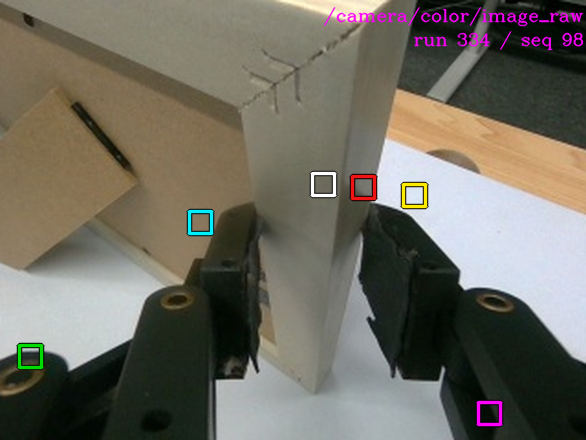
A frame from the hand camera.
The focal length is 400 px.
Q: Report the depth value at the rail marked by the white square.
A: Roughly 7.7 cm
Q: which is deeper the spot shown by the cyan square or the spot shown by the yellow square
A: The spot shown by the yellow square
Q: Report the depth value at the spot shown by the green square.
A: Roughly 5.6 cm
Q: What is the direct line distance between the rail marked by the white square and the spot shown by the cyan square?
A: Roughly 10.7 cm
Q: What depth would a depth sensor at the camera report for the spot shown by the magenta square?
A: Roughly 6.5 cm
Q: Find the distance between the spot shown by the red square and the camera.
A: Roughly 9.0 cm
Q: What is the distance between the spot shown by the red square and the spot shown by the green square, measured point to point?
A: Roughly 7.0 cm
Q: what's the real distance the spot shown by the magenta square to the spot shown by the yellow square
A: Roughly 24.2 cm
